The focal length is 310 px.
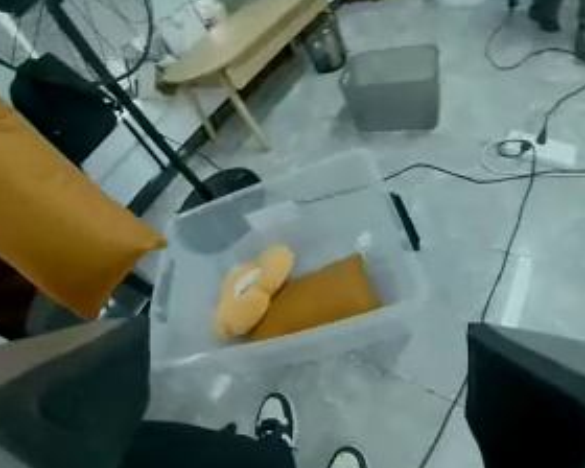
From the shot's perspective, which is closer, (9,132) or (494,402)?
(494,402)

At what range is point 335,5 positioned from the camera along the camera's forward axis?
1.987 m

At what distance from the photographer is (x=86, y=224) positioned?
1.111 feet

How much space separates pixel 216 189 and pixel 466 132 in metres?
0.984

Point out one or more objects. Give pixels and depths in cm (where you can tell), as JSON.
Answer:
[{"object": "held pillow", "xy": [21, 182], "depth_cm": 29.6}, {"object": "bin", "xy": [368, 186]}]

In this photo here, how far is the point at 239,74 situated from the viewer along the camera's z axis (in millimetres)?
1111

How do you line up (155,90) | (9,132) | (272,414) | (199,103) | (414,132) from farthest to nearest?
(199,103) > (155,90) > (414,132) > (272,414) > (9,132)

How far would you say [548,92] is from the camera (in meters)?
0.910

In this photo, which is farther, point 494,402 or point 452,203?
point 452,203

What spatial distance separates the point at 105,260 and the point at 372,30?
196.8cm

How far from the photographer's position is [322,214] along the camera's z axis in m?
0.887

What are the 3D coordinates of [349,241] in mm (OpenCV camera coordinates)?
(164, 23, 899)

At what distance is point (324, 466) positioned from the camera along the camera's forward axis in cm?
65.0

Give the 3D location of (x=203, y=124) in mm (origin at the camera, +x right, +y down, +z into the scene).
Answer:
(-464, -557, 1523)

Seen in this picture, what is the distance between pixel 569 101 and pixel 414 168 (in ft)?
2.175

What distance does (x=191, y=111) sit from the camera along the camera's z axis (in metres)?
1.469

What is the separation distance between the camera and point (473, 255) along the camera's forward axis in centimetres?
77.4

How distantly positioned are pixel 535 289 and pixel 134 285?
116.1 centimetres
